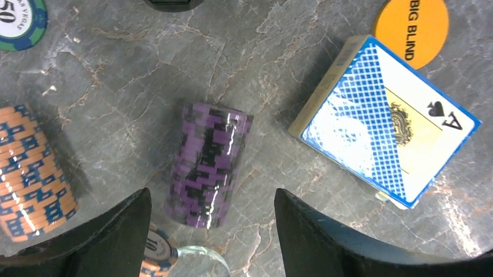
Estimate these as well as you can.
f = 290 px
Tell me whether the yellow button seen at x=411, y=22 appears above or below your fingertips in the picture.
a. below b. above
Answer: b
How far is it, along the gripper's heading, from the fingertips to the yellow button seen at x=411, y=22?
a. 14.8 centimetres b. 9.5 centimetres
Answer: b
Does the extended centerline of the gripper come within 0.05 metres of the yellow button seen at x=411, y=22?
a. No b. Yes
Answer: a
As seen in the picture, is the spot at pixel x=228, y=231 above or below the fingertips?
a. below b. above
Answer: a
